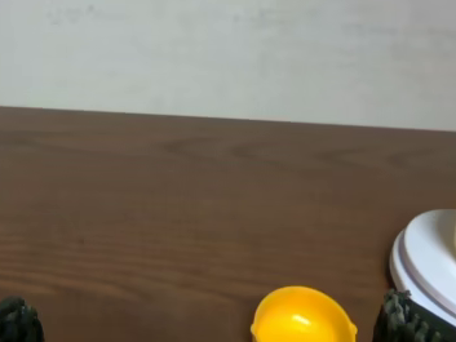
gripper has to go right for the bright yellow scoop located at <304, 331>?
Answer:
yes
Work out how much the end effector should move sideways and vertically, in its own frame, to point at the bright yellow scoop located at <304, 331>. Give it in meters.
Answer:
Move 0.064 m right and 0.151 m down.
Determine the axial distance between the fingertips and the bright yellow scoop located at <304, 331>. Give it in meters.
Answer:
0.141 m ahead.
